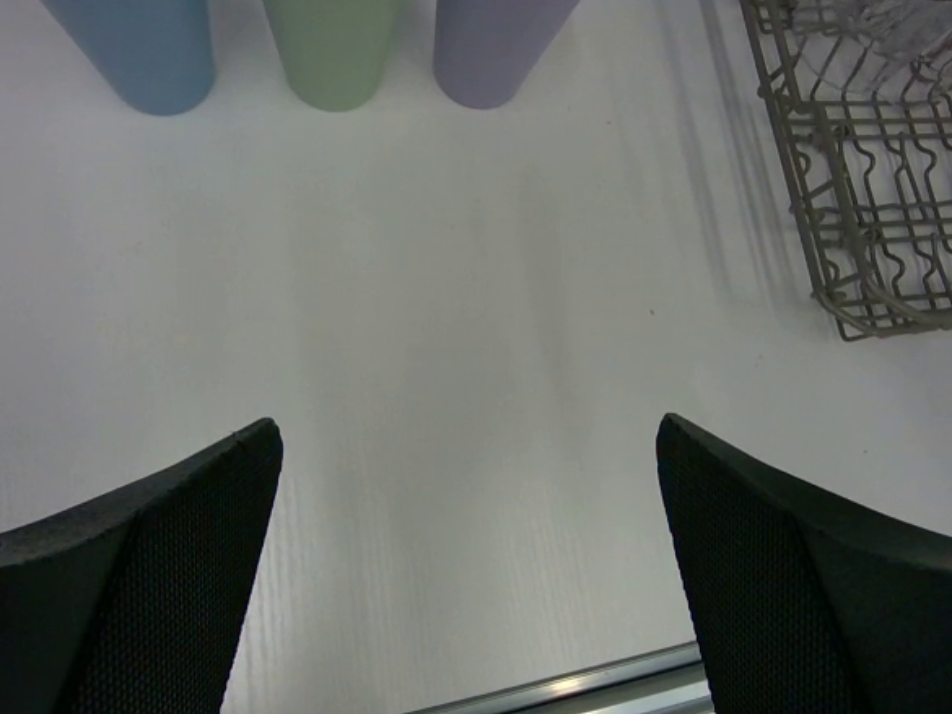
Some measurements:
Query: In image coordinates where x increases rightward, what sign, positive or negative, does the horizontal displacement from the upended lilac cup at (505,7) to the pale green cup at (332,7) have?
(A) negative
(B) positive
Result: (A) negative
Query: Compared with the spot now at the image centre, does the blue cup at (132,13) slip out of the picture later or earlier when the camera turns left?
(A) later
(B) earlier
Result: (A) later
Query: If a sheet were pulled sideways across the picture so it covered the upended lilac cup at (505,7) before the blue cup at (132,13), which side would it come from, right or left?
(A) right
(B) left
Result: (A) right
